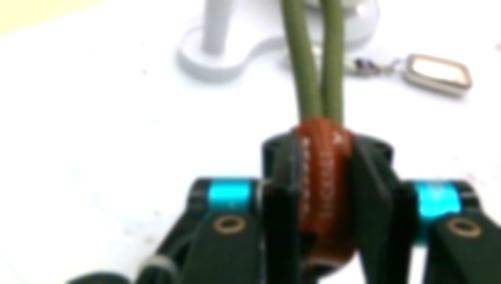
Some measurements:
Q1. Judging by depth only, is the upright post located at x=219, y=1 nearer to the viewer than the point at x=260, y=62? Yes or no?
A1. yes

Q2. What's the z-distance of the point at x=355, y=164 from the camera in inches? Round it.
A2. approx. 4 inches

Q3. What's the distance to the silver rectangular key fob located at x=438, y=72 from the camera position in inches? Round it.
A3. approx. 14 inches

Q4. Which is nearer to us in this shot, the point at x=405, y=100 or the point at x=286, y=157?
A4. the point at x=286, y=157

